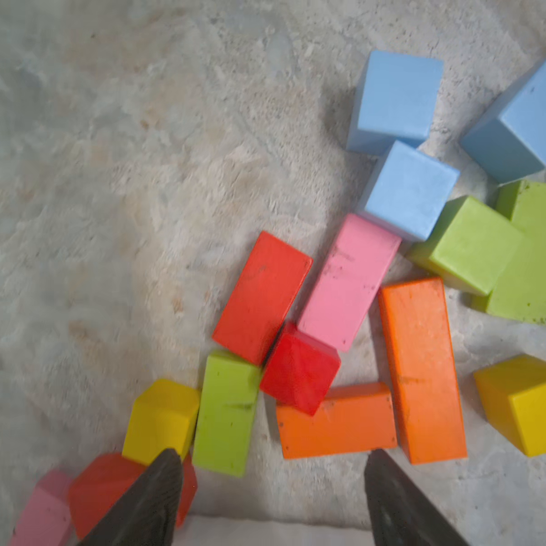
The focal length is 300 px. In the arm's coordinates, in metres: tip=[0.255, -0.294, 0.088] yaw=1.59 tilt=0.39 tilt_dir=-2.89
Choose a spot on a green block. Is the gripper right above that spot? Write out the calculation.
Green block: at (230, 383)
Spot straight below the gripper: (284, 391)
Offset right in the picture ~ -0.029 m
Offset up in the picture ~ -0.002 m
Picture right, in the arm's axes = (cos(yaw), sin(yaw)) = (cos(1.59), sin(1.59)) = (-0.019, 1.000)
Picture up, in the arm's axes = (-sin(yaw), cos(yaw)) = (-1.000, -0.019)
Move = offset right * picture right + offset up * picture up = -0.029 * (-0.019, 1.000) + (-0.002) * (-1.000, -0.019) = (0.003, -0.029) m
Target = tip + move = (0.255, -0.294) + (0.003, -0.029) = (0.258, -0.323) m
Distance to move = sqrt(0.003**2 + (-0.029)**2) = 0.029 m
Lined up (within 0.02 m)? 0.029 >= 0.02, so no
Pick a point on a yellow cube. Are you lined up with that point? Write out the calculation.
Yellow cube: at (531, 395)
Spot straight below the gripper: (284, 391)
Offset right in the picture ~ 0.109 m
Offset up in the picture ~ 0.002 m
Picture right, in the arm's axes = (cos(yaw), sin(yaw)) = (cos(1.59), sin(1.59)) = (-0.019, 1.000)
Picture up, in the arm's axes = (-sin(yaw), cos(yaw)) = (-1.000, -0.019)
Move = offset right * picture right + offset up * picture up = 0.109 * (-0.019, 1.000) + 0.002 * (-1.000, -0.019) = (-0.004, 0.109) m
Target = tip + move = (0.255, -0.294) + (-0.004, 0.109) = (0.251, -0.185) m
Distance to move = sqrt((-0.004)**2 + 0.109**2) = 0.109 m
Lined up (within 0.02 m)? 0.109 >= 0.02, so no
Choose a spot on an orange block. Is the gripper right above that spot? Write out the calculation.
Orange block: at (412, 302)
Spot straight below the gripper: (284, 391)
Offset right in the picture ~ 0.062 m
Offset up in the picture ~ 0.038 m
Picture right, in the arm's axes = (cos(yaw), sin(yaw)) = (cos(1.59), sin(1.59)) = (-0.019, 1.000)
Picture up, in the arm's axes = (-sin(yaw), cos(yaw)) = (-1.000, -0.019)
Move = offset right * picture right + offset up * picture up = 0.062 * (-0.019, 1.000) + 0.038 * (-1.000, -0.019) = (-0.039, 0.061) m
Target = tip + move = (0.255, -0.294) + (-0.039, 0.061) = (0.216, -0.233) m
Distance to move = sqrt((-0.039)**2 + 0.061**2) = 0.072 m
Lined up (within 0.02 m)? 0.072 >= 0.02, so no
